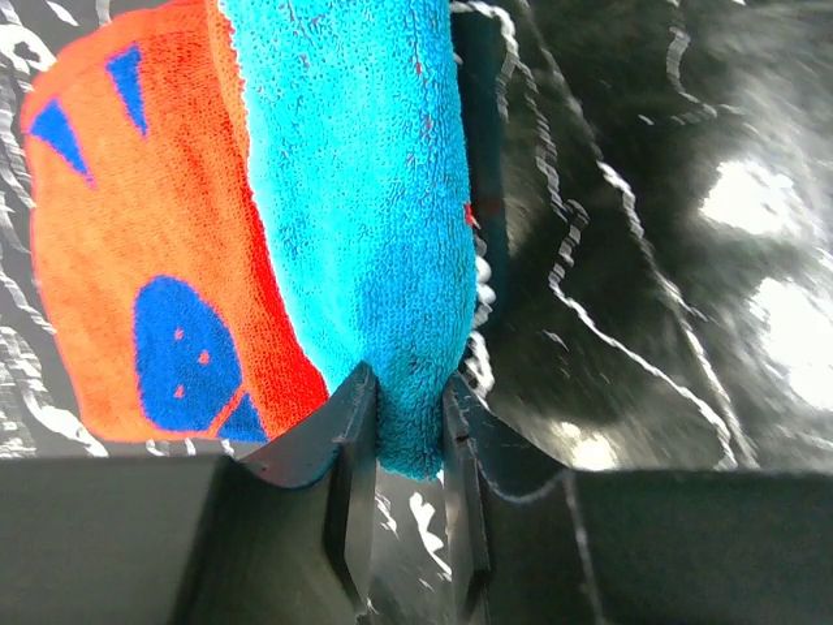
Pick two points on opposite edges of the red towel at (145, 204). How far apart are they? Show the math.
Real size ≈ 14.2 cm
Endpoints: (99, 30), (208, 436)
Apparent size = √((208 − 99)² + (436 − 30)²) = 420 px
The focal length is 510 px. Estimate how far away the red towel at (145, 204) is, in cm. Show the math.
Depth = focal length × real size / apparent size = 510 × 14.2 / 420 = 17.2 cm
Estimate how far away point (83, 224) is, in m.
0.18
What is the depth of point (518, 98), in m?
0.13
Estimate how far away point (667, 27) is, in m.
0.11
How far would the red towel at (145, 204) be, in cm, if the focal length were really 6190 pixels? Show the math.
Depth = focal length × real size / apparent size = 6190 × 14.2 / 420 = 209.3 cm
